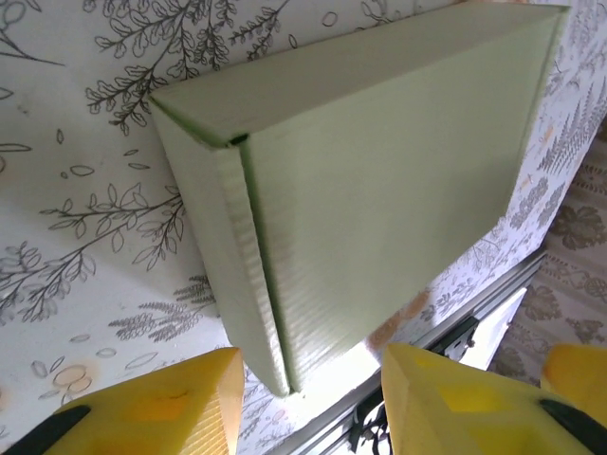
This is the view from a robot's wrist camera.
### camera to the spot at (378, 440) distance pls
about 36.3cm

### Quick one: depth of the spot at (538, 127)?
about 29.3cm

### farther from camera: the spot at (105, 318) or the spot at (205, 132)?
the spot at (105, 318)

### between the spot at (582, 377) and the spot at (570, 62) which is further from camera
the spot at (570, 62)

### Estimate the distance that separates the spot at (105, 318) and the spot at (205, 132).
about 7.8cm

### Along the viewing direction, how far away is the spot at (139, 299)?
about 12.3cm

